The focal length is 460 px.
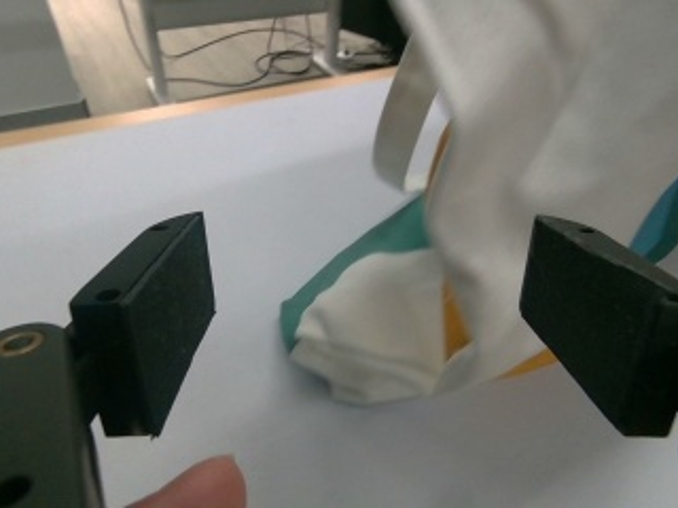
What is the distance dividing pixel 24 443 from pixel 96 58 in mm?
2391

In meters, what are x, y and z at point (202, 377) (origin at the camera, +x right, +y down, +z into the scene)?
(-0.075, 0.068, 0.251)

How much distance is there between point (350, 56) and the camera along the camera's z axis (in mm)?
2299

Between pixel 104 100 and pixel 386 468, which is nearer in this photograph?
pixel 386 468

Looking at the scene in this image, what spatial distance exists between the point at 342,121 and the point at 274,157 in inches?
3.92

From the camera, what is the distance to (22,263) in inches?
11.70

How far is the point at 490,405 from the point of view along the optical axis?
0.256m

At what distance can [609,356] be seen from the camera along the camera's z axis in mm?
81

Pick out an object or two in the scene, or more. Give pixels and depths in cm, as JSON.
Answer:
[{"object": "tote bag", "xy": [376, 339], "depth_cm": 21.2}]

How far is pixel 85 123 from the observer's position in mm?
443

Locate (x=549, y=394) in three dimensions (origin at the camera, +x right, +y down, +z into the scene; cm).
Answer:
(12.2, 8.2, 26.5)

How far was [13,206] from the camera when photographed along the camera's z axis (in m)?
0.335

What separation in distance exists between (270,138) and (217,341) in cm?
23.2

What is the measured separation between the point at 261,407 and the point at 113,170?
24.9 cm

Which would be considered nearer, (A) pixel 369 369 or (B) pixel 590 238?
(B) pixel 590 238

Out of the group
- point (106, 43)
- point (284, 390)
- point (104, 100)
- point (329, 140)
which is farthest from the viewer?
point (106, 43)

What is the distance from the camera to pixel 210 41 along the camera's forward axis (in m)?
2.301

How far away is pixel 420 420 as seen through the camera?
0.809 feet
